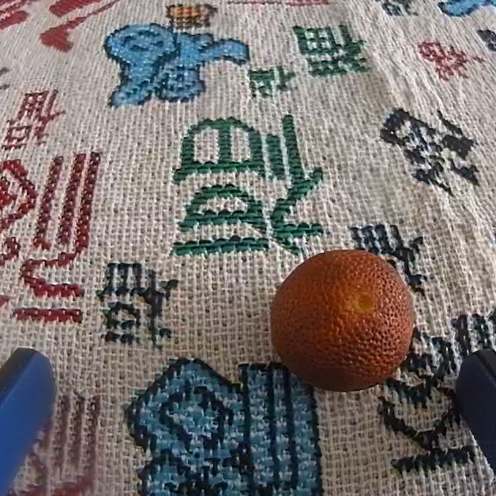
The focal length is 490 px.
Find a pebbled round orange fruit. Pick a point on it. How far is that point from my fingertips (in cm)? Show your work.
Where the fingertips would meet: at (250, 344), depth ~ 13.1 cm
Pebbled round orange fruit: at (342, 321), depth ~ 9.4 cm
Forward = object depth - fingertip depth = 9.4 - 13.1 = -3.7 cm
Right of the fingertips ~ 1.8 cm
Down from the fingertips ~ -1.4 cm
Straight-line distance = sqrt(forward**2 + right**2 + down**2) = sqrt((-3.7)**2 + 1.8**2 + (-1.4)**2) = 4.3 cm
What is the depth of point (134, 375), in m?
0.11
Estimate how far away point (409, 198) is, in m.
0.14
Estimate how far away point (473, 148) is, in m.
0.15
